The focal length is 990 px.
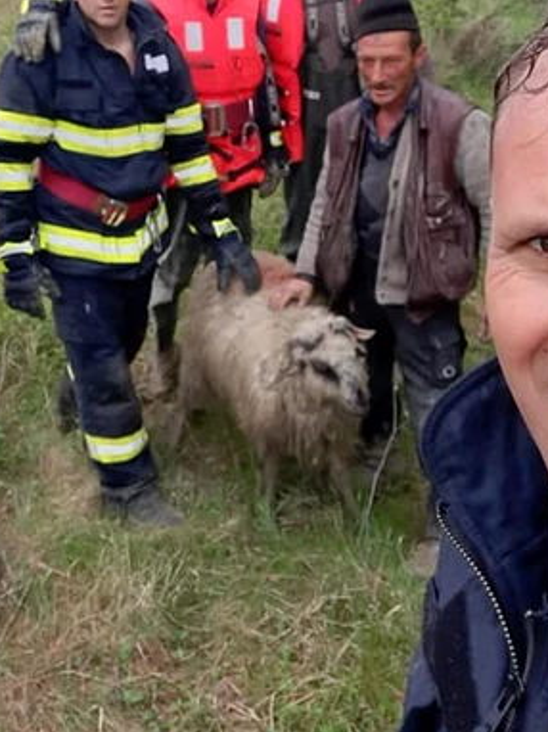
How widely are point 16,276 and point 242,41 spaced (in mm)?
2008

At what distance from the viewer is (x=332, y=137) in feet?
12.9

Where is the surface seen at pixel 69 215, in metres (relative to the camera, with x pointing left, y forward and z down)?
(0.83, 3.96, -0.61)

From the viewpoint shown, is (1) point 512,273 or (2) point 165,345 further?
(2) point 165,345

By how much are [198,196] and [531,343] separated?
11.5 feet

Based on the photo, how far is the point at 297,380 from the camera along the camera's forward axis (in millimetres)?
4185

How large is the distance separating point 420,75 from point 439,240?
0.63 m

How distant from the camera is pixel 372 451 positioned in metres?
4.80

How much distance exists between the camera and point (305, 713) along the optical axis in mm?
3607

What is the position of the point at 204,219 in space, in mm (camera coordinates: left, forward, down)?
(319, 4491, -670)

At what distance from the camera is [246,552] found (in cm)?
429

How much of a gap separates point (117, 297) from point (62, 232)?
15.3 inches

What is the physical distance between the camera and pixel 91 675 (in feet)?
12.4

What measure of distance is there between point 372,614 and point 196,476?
125cm

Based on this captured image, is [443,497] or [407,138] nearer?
[443,497]

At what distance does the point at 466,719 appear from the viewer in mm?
1249

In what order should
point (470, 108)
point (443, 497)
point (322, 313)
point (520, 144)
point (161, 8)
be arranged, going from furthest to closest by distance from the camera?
point (161, 8)
point (322, 313)
point (470, 108)
point (443, 497)
point (520, 144)

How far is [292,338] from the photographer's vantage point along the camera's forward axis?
4.19 metres

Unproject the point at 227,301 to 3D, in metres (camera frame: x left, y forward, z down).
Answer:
(0.22, 4.65, -0.30)

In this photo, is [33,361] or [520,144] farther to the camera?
[33,361]

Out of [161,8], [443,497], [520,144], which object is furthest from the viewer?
[161,8]

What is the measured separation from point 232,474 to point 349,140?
174 centimetres

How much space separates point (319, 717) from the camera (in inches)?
142
